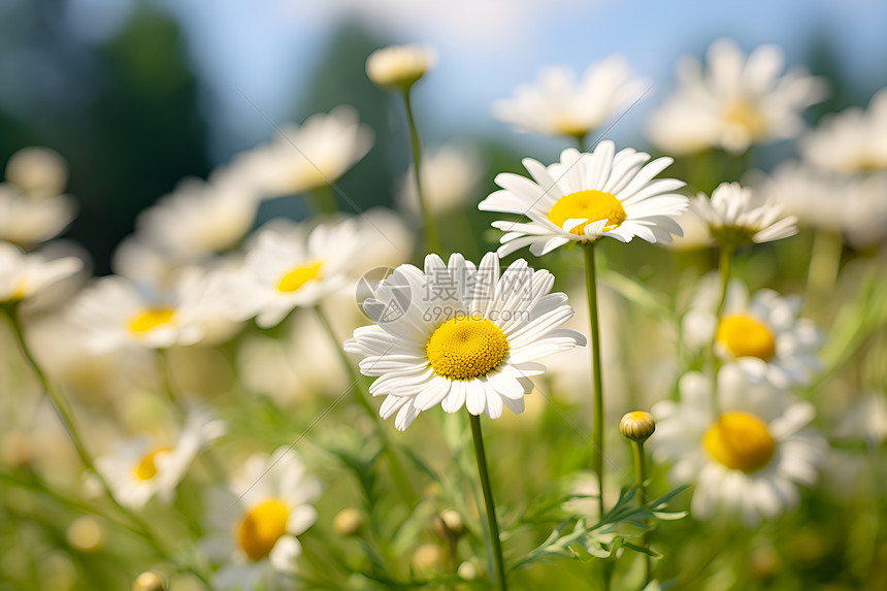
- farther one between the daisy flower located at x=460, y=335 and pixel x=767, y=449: Pixel x=767, y=449
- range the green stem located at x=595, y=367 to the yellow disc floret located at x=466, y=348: 27 mm
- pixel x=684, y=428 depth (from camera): 195 mm
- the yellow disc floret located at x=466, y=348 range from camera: 144 mm
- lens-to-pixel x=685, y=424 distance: 195 mm
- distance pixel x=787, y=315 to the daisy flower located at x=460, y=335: 107 mm
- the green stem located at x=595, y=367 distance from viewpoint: 152 mm
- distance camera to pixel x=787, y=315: 208 mm
